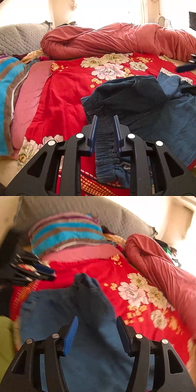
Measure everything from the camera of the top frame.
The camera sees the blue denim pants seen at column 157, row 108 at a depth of 0.201m.
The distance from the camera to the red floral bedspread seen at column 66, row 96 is 0.321m.
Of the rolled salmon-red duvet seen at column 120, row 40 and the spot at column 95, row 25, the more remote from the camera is the spot at column 95, row 25.
